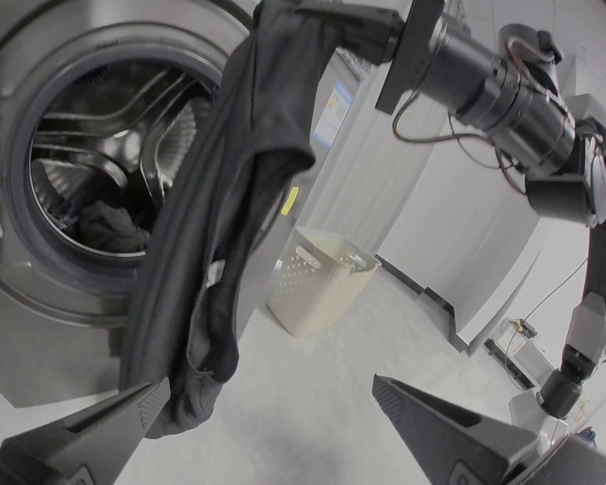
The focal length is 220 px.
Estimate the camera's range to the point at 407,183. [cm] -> The z-distance from the camera to the point at 407,183 is 209.3 centimeters.
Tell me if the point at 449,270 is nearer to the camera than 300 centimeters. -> Yes.
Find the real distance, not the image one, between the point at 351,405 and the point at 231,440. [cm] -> Between the point at 351,405 and the point at 231,440, the distance is 43.0 centimeters.
